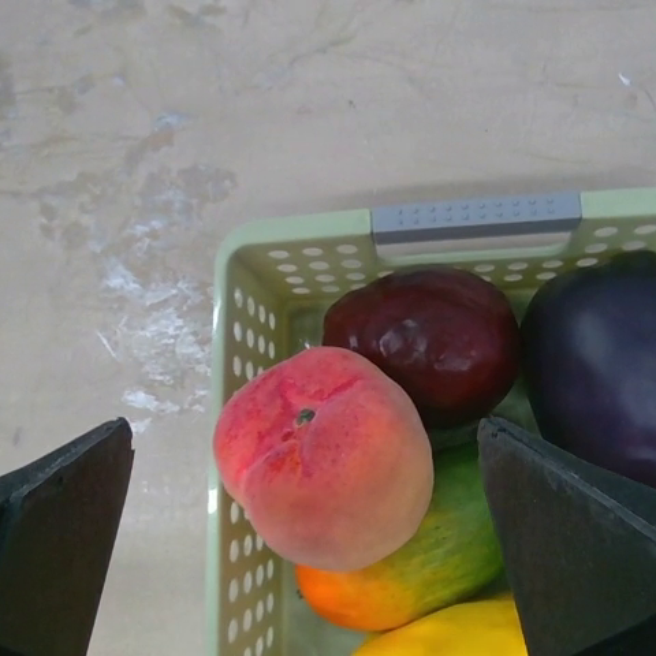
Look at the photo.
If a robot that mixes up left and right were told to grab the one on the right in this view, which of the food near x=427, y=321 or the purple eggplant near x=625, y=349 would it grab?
the food
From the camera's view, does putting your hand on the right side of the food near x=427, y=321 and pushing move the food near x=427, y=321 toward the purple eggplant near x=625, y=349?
no
